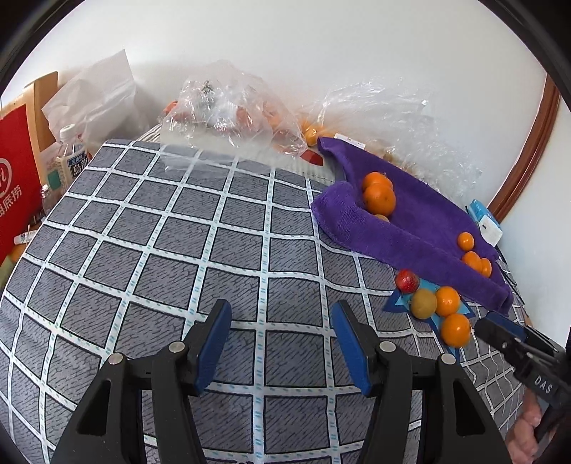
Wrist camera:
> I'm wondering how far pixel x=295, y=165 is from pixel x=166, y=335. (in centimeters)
25.5
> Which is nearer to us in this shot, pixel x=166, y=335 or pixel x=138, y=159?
pixel x=166, y=335
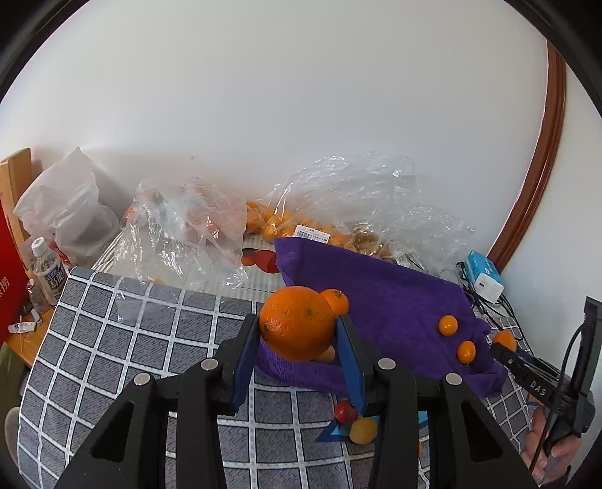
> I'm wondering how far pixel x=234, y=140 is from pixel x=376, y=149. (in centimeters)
26.8
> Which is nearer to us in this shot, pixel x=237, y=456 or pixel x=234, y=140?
pixel x=237, y=456
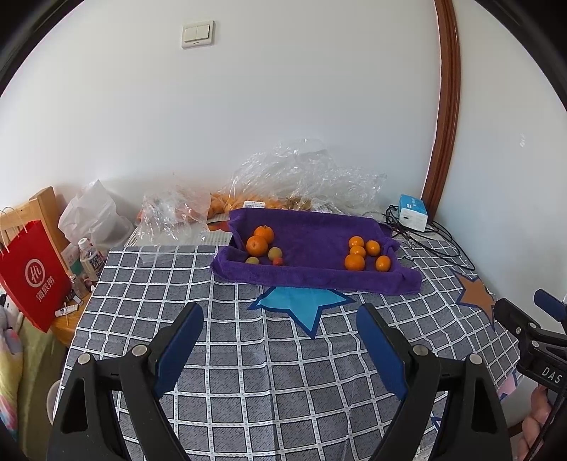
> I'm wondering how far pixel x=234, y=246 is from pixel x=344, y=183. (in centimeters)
34.8
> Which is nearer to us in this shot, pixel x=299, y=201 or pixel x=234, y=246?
pixel x=234, y=246
